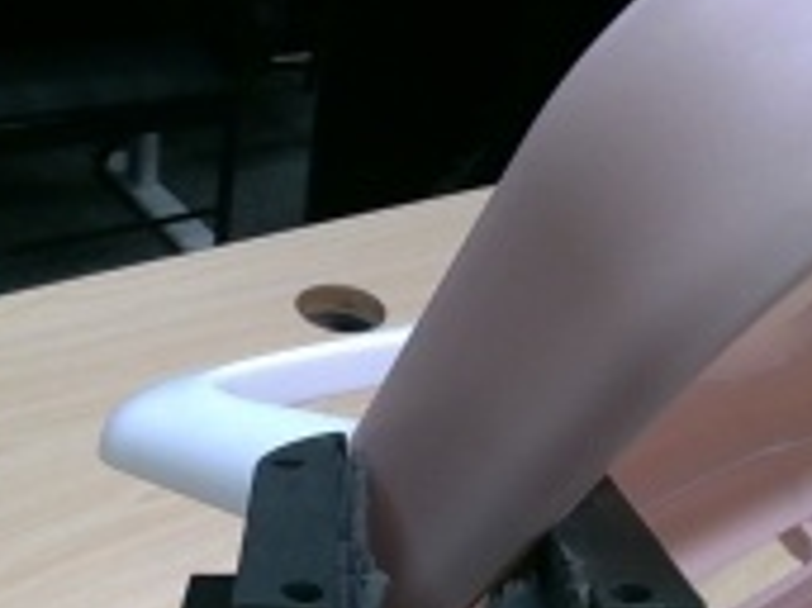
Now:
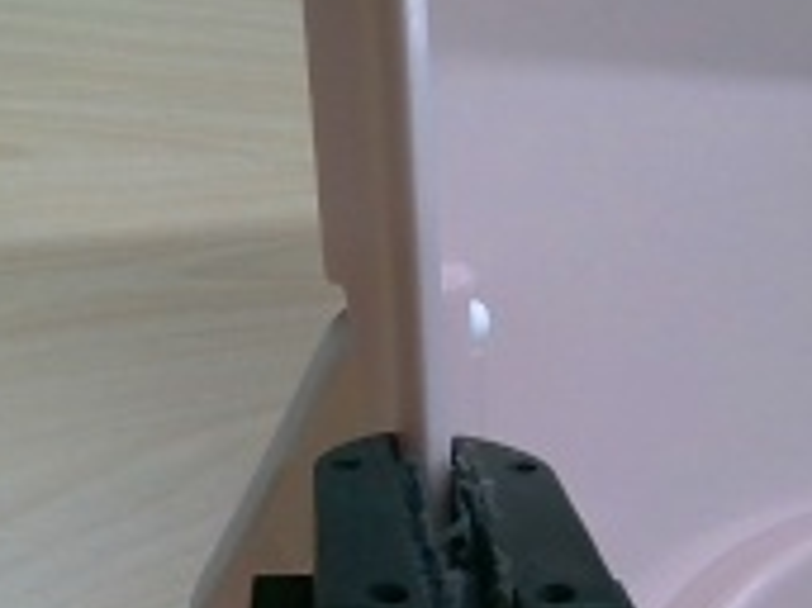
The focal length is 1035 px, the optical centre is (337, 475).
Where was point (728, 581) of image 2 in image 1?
hidden
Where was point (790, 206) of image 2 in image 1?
hidden
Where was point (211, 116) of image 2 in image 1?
[148, 378]
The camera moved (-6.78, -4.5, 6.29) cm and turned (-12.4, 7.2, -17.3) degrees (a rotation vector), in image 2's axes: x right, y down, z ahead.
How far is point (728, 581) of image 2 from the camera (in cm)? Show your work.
Match in image 1: hidden, so can't triangulate
Estimated depth ≈ 21.1 cm
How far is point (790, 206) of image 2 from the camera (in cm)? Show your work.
Match in image 1: hidden, so can't triangulate
Estimated depth ≈ 21.8 cm
